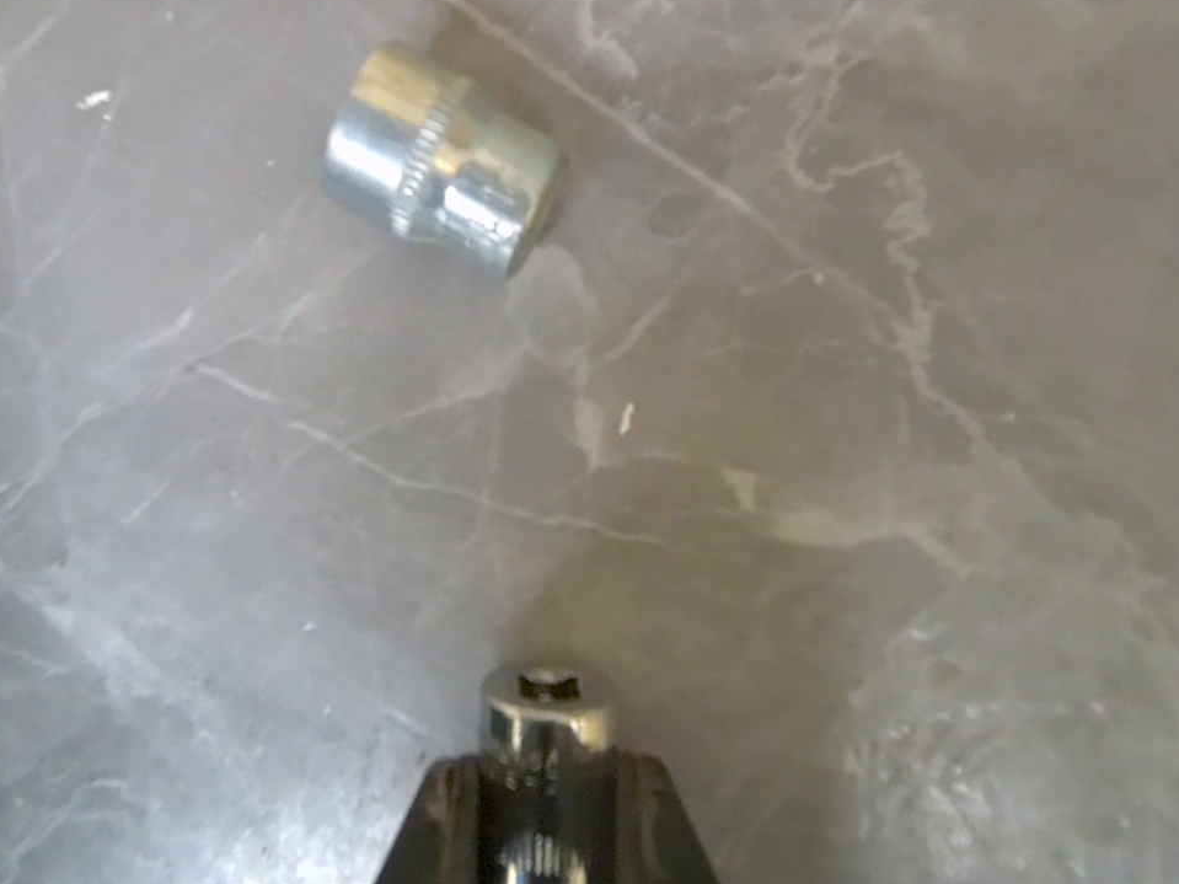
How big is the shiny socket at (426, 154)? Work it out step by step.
Real size ≈ 2.4 cm
Edges: (341, 110), (546, 216)
Size in pixels = √((546 - 341)² + (216 - 110)²) = 231 px
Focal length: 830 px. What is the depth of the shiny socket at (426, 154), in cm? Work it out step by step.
Depth = focal length × real size / size in pixels = 830 × 2.4 / 231 = 8.6 cm
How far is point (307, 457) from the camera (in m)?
0.107
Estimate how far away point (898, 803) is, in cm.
9.8
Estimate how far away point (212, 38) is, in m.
0.108
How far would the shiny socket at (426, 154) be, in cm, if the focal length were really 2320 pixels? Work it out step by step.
Depth = focal length × real size / size in pixels = 2320 × 2.4 / 231 = 24.1 cm
